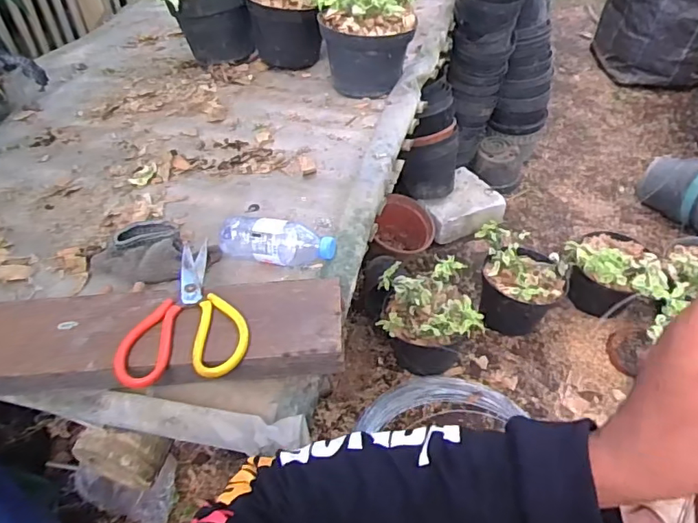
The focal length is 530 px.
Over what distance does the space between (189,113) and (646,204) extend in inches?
46.06

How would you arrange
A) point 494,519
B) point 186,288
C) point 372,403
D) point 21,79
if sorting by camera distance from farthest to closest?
point 21,79 > point 372,403 > point 186,288 > point 494,519

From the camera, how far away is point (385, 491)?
33.0 centimetres

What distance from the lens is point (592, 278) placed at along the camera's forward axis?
1084 mm

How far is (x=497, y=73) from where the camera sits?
130.8 centimetres

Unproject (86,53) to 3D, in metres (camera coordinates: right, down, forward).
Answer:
(-0.690, -0.546, 1.405)

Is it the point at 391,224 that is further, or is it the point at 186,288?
the point at 391,224

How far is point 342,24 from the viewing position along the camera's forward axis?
3.104 ft

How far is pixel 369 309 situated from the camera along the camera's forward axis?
1106mm

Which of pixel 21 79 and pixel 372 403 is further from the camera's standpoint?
pixel 21 79

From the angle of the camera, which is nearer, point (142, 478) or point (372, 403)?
point (142, 478)

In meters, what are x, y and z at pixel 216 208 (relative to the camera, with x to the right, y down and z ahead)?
(-0.186, -0.074, 0.751)

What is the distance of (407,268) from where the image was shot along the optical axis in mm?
1281

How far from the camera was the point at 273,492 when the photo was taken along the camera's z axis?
34.1 centimetres

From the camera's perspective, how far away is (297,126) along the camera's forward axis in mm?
941

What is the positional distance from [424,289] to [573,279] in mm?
415

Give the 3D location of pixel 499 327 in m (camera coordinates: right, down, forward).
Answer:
(0.302, 0.133, 1.077)

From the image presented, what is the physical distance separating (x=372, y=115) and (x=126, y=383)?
2.031 ft

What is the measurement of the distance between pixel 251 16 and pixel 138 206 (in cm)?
55.6

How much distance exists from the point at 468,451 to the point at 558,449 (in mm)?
55

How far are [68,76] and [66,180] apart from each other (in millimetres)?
584

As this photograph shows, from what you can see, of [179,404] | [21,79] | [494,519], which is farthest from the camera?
[21,79]

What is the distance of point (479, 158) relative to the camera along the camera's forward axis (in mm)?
1461
